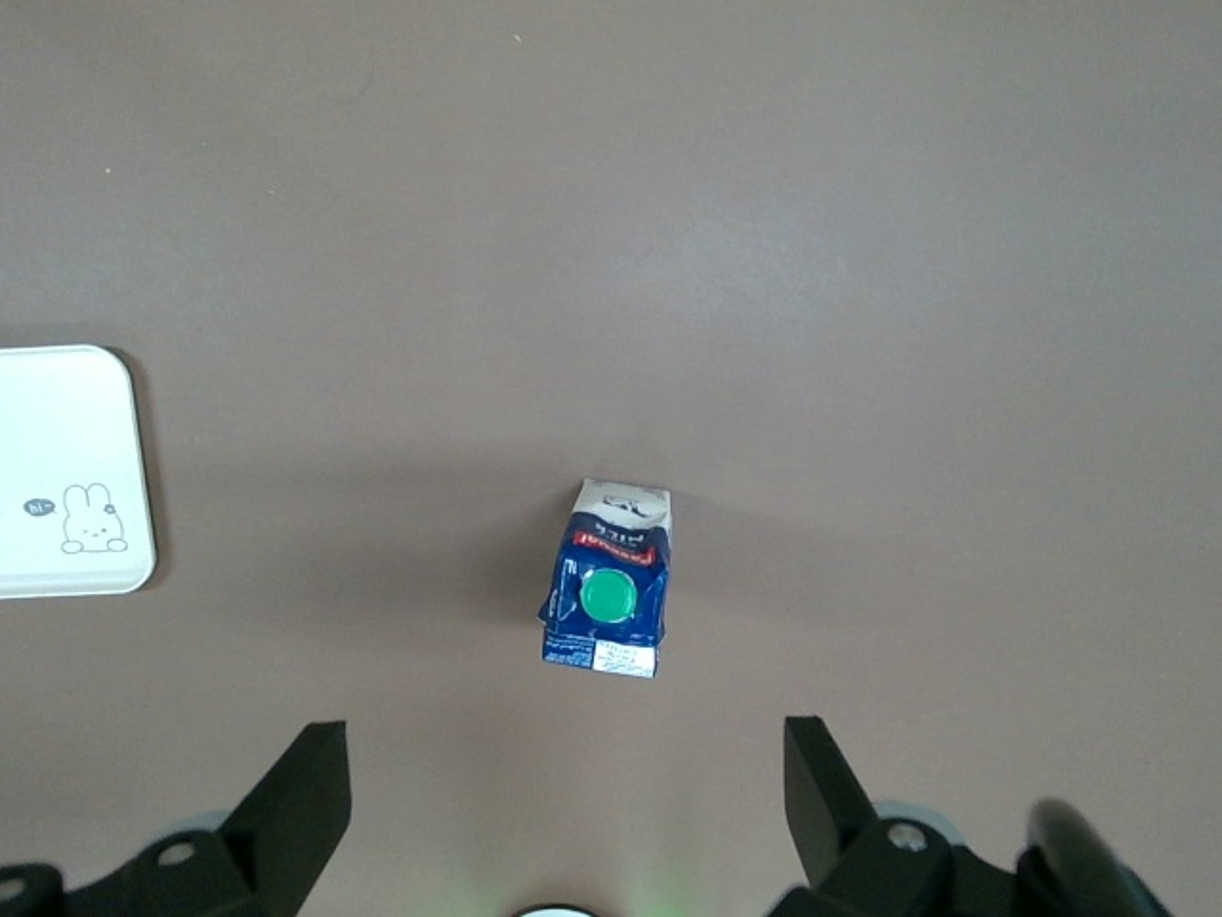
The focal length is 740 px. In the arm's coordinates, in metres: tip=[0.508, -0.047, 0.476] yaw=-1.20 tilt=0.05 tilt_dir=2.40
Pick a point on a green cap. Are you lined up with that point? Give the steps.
Green cap: at (608, 591)
Going straight down, the gripper lands at: (622, 453)
Offset right in the image ~ -0.005 m
Offset up in the image ~ -0.057 m
Image right, in the arm's axes = (cos(yaw), sin(yaw)) = (cos(-1.20), sin(-1.20)) = (0.362, -0.932)
Image up, in the arm's axes = (-sin(yaw), cos(yaw)) = (0.932, 0.362)
Move = offset right * image right + offset up * image up = -0.005 * (0.362, -0.932) + (-0.057) * (0.932, 0.362) = (-0.055, -0.016) m
New position = tip + move = (0.508, -0.047) + (-0.055, -0.016) = (0.453, -0.063) m
Length of the move = sqrt((-0.055)**2 + (-0.016)**2) = 0.057 m
Lined up (within 0.02 m)? 0.057 >= 0.02, so no
